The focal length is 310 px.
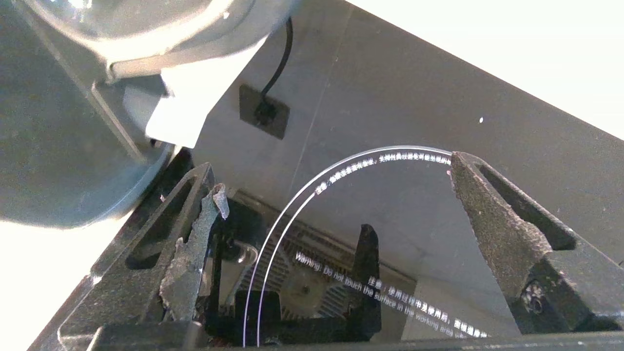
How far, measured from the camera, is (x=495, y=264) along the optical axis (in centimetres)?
9.2

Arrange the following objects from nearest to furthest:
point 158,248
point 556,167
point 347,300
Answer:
point 158,248, point 347,300, point 556,167

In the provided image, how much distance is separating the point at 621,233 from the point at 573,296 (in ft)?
0.568

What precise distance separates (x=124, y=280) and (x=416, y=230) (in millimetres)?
133

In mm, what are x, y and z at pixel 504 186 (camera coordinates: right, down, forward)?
(60, 4, 96)

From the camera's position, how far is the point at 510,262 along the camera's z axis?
85mm

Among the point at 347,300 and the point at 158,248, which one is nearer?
the point at 158,248

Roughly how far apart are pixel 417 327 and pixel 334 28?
174mm

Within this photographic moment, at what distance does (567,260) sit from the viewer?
0.232 feet

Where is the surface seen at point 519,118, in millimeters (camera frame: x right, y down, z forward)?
(133, -36, 198)

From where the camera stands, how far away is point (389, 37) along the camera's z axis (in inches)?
7.91

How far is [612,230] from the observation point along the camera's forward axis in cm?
18.1

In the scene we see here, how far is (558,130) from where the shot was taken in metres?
0.200

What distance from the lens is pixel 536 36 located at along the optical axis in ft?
0.747

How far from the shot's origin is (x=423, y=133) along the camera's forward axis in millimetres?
181

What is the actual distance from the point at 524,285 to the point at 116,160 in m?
0.138

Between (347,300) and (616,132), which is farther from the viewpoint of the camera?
(616,132)

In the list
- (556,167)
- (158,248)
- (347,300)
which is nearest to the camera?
(158,248)

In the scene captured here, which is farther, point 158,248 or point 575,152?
point 575,152

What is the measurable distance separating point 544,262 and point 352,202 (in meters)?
0.095

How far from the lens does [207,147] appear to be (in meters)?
0.157

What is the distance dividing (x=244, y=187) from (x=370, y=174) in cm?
6.6

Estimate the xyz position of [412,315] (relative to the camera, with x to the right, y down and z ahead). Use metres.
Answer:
(0.047, 0.066, 0.145)
